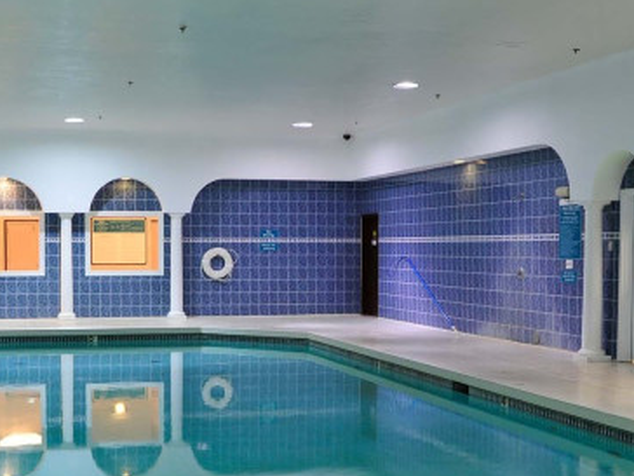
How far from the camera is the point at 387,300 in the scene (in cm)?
1553

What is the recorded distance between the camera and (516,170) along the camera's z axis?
1191 cm

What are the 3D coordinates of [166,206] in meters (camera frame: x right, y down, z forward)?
(-2.31, -0.48, 14.60)

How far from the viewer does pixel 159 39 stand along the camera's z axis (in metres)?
7.87

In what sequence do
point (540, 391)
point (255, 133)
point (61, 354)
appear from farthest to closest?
point (255, 133) > point (61, 354) > point (540, 391)

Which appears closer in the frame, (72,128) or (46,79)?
(46,79)

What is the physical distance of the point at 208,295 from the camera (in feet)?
50.5

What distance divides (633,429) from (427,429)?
5.06 ft

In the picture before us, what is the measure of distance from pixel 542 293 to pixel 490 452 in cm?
487

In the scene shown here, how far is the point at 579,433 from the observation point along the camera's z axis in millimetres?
7204

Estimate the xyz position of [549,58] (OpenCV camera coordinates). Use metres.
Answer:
(2.11, -1.64, 9.28)

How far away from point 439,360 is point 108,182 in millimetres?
6716

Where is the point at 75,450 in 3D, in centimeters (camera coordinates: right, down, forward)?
(-169, 149, 654)

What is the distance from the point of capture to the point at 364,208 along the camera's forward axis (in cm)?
1625

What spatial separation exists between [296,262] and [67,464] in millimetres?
9921

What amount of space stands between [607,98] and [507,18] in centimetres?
235

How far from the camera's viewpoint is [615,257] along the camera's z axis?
10.1 meters

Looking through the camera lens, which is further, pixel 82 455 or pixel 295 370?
pixel 295 370

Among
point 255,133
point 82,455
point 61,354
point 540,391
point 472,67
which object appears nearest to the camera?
point 82,455

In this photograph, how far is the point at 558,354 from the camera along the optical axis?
10.6m

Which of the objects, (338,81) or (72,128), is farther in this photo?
(72,128)

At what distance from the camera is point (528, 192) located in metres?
11.7

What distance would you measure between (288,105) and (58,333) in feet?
14.4
